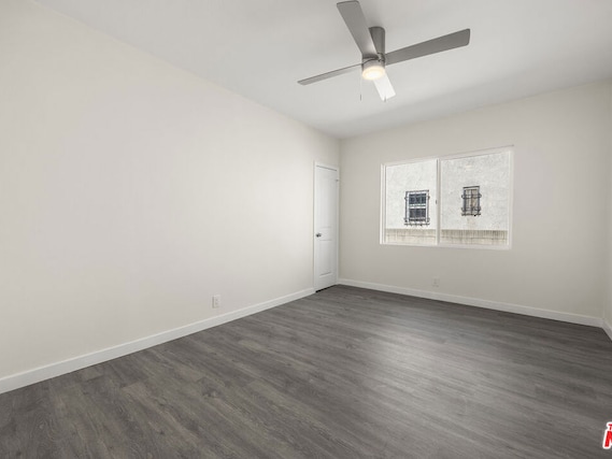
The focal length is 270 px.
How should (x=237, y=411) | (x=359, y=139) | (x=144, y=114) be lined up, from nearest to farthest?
(x=237, y=411) → (x=144, y=114) → (x=359, y=139)

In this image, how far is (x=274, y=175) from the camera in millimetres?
3987

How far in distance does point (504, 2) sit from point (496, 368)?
9.16 ft

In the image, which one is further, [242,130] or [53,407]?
[242,130]

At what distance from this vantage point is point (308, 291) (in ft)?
15.0

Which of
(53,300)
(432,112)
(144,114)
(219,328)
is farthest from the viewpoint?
(432,112)

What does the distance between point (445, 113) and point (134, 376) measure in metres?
4.77

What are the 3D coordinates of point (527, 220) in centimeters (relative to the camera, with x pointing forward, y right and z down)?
(347, 285, -11)

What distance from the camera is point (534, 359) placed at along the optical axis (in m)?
2.35

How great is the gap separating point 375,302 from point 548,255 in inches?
88.3

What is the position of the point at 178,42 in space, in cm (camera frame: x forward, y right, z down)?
(248, -115, -168)

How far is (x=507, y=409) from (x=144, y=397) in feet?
7.81

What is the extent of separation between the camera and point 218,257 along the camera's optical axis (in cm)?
329

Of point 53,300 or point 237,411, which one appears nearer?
point 237,411

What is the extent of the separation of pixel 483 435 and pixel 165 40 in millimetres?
3725

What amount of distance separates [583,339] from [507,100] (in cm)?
294

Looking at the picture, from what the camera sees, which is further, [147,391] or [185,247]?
[185,247]

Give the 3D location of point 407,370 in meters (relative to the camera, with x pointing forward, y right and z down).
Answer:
(2.20, 0.82, 1.14)

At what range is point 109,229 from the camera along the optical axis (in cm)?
242

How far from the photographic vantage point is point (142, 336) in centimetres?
265

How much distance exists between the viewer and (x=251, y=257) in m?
3.67

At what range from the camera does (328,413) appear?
170 cm

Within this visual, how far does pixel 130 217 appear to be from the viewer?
255 centimetres
